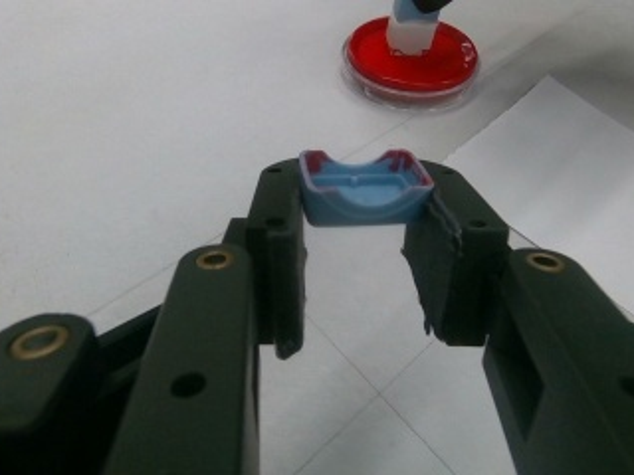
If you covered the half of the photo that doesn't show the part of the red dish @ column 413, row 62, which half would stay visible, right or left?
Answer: right
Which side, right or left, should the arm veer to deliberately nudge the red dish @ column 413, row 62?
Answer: right
